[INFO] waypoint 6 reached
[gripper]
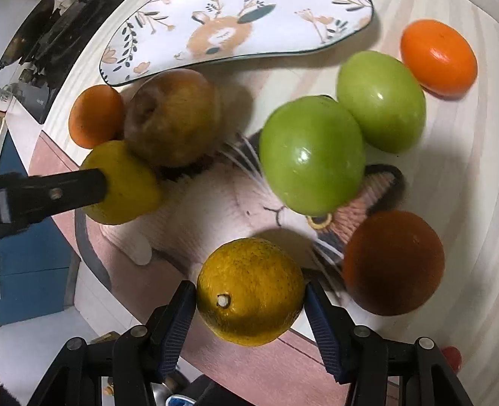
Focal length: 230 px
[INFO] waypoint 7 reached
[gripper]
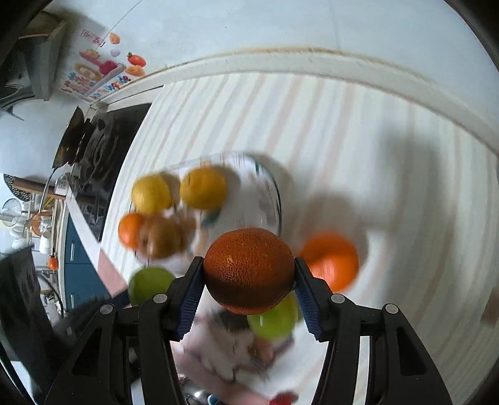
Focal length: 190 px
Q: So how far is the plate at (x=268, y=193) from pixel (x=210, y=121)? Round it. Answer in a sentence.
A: From the plate at (x=268, y=193) to pixel (x=210, y=121) it is 18 cm.
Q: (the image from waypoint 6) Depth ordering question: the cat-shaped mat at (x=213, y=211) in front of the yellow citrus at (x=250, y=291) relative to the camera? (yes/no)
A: No
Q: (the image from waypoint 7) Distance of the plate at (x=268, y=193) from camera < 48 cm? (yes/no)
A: Yes
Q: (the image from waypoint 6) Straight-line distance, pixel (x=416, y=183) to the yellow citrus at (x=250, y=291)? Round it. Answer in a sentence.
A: The distance separating pixel (x=416, y=183) and the yellow citrus at (x=250, y=291) is roughly 10 cm.
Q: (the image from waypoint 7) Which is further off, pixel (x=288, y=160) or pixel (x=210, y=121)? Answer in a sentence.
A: Seen from the camera, of pixel (x=288, y=160) and pixel (x=210, y=121) the further one is pixel (x=210, y=121).
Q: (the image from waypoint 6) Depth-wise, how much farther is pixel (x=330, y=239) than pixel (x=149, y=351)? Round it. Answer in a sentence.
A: Pixel (x=330, y=239) is farther from the camera than pixel (x=149, y=351) by 5 cm.
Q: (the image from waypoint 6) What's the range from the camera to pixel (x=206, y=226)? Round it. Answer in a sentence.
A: The estimated depth of pixel (x=206, y=226) from the camera is 13 cm.
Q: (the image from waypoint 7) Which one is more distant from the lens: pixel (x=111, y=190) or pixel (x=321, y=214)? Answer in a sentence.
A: Between pixel (x=111, y=190) and pixel (x=321, y=214), the greater distance from the camera belongs to pixel (x=111, y=190).
